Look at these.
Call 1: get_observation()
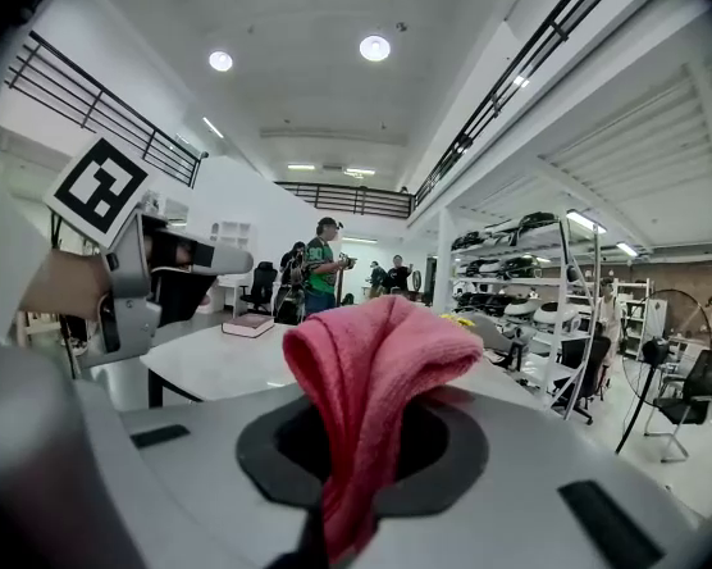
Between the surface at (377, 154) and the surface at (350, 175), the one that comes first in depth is the surface at (377, 154).
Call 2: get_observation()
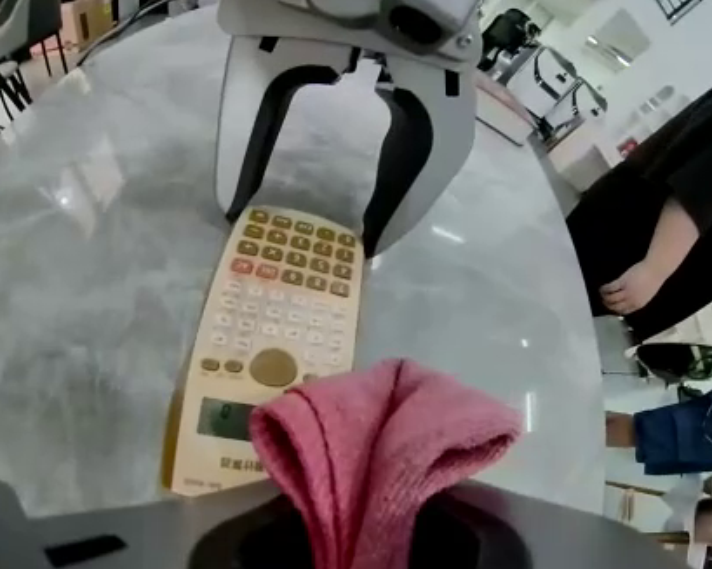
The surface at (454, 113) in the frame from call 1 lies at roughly 10 ft from the camera.
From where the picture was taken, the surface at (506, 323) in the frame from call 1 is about 5 ft away.
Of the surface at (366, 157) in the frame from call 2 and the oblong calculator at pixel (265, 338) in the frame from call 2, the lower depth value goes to the oblong calculator at pixel (265, 338) in the frame from call 2.
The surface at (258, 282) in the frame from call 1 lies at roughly 12 ft from the camera.
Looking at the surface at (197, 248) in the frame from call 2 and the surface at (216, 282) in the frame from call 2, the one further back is the surface at (197, 248) in the frame from call 2.
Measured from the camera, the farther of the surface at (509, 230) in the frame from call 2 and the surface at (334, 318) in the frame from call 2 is the surface at (509, 230) in the frame from call 2.
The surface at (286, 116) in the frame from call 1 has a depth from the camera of 15 ft.
